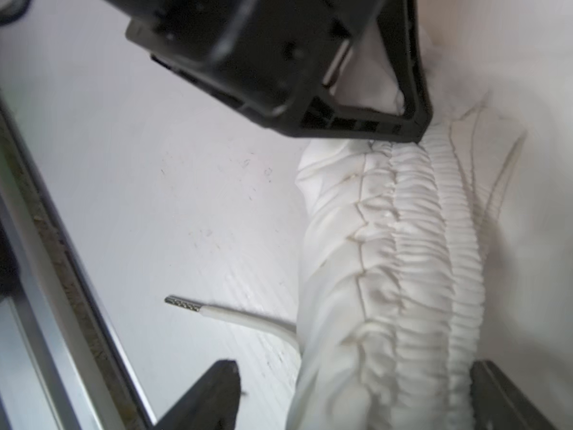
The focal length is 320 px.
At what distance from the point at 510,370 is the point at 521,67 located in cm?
13.4

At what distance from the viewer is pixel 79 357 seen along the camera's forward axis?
0.187 m

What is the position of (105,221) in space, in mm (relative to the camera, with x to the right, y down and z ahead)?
(-94, 2, 197)

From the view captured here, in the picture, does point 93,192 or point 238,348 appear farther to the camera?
point 93,192

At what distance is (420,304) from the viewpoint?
3.57 inches

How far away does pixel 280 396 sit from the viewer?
154 millimetres

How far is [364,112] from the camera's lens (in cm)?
9.6

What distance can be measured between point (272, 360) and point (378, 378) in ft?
0.268

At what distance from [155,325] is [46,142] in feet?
0.403

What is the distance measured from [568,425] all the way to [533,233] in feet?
0.241

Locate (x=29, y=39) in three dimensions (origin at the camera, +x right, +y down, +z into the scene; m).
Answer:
(-0.160, -0.105, 0.235)

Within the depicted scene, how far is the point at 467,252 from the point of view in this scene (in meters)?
0.097

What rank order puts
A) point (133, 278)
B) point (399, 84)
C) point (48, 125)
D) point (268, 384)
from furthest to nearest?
point (48, 125) > point (133, 278) > point (268, 384) > point (399, 84)

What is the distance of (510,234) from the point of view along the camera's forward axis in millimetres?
132

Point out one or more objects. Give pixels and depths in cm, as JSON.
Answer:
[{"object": "white drawstring", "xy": [237, 319], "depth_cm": 16.6}]

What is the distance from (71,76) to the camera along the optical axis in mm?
221

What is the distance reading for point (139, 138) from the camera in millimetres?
199

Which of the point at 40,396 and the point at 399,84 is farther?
the point at 40,396
